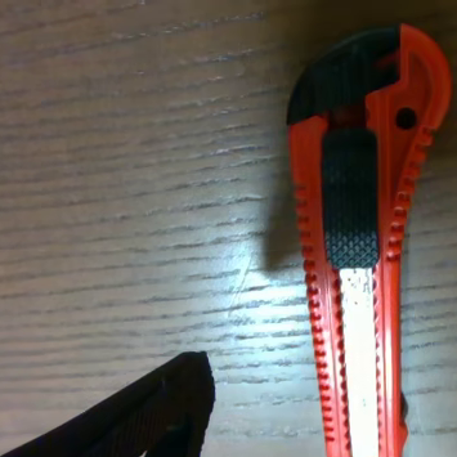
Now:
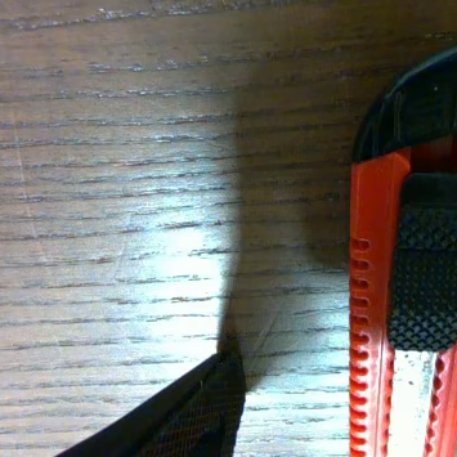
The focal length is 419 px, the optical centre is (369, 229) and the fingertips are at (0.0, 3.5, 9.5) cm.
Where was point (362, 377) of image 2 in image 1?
[315, 296]
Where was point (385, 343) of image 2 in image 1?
[328, 265]
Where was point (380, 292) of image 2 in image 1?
[317, 223]
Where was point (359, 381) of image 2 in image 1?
[314, 301]
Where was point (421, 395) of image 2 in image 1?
[366, 314]
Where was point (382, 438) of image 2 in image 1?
[338, 349]
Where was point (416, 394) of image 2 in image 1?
[362, 313]
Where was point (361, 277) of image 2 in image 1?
[303, 214]
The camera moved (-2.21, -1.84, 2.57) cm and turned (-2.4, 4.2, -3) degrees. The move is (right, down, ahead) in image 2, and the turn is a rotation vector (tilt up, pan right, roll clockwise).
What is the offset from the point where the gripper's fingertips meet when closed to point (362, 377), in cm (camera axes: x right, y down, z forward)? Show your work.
Same point in image 1: (315, 296)
Lens distortion: small
Corrected for the turn = (315, 296) rotated by (2.4, -4.2, 3) degrees = (281, 275)
Shift in y = 275 - 377 = -102 px
Pixels from centre = 275 - 229 = 46 px
Depth = (focal length * move down - pixels from centre * move ahead) / shift = (419 * (-1.84) - 46 * 2.57) / (-102) = (-770.96 - 118.22) / (-102) = -889.18 / (-102) = 8.7 cm
Right of the camera = (x - centre x) * depth / focal length = (362 - 369) * 8.7 / 419 = -0.1 cm
Down from the camera = (y - centre y) * depth / focal length = (377 - 229) * 8.7 / 419 = 3.1 cm
From the fingertips = (right, down, depth) - fingertips = (-0.1, 3.1, 8.7) - (0.0, 3.5, 9.5) = (-0.1, -0.4, -0.8) cm
Between the fingers? yes
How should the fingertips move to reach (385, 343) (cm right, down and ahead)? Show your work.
Same point in image 1: (328, 265)
Lens distortion: small
Corrected for the turn = (328, 265) rotated by (2.4, -4.2, 3) degrees = (295, 245)
Shift in y = 245 - 343 = -98 px
Pixels from centre = 245 - 229 = 16 px
Depth = (focal length * move down - pixels from centre * move ahead) / shift = (419 * (-1.84) - 16 * 2.57) / (-98) = (-770.96 - 41.12) / (-98) = -812.08 / (-98) = 8.3 cm
Right of the camera = (x - centre x) * depth / focal length = (385 - 369) * 8.3 / 419 = 0.3 cm
Down from the camera = (y - centre y) * depth / focal length = (343 - 229) * 8.3 / 419 = 2.3 cm
From the fingertips = (right, down, depth) - fingertips = (0.3, 2.3, 8.3) - (0.0, 3.5, 9.5) = (0.3, -1.2, -1.2) cm
Between the fingers? maybe
